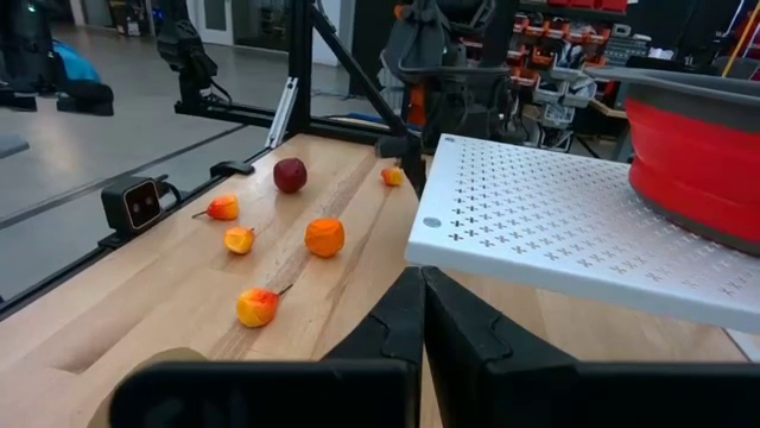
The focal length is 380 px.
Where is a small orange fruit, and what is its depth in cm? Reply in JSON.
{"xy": [325, 235], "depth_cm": 39.3}
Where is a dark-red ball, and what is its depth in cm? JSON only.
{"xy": [291, 176], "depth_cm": 52.6}
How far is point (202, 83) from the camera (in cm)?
81.2
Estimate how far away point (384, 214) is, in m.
0.51
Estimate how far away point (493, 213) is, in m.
0.23
